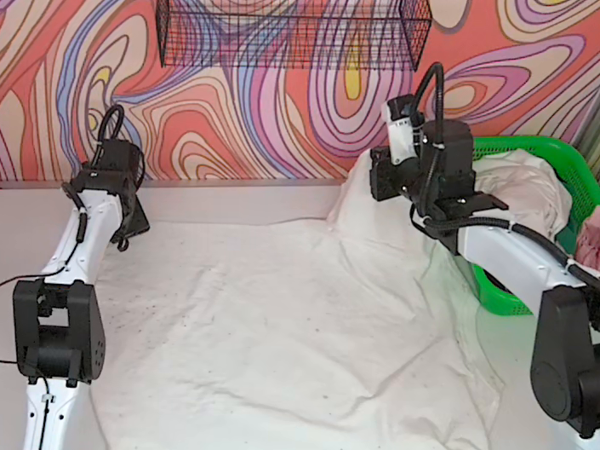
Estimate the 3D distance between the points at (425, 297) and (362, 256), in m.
0.126
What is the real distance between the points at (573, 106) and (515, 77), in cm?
14.3
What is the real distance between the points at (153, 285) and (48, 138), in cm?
36.7
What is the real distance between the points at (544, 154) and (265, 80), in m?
0.546
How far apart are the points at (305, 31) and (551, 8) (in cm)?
40.1
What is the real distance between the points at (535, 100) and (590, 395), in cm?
75.3
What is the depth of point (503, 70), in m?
1.100
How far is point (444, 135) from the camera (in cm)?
76.8
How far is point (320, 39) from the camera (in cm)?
106.0
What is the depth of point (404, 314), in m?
1.048
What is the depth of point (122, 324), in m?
1.024
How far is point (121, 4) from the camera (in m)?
1.004
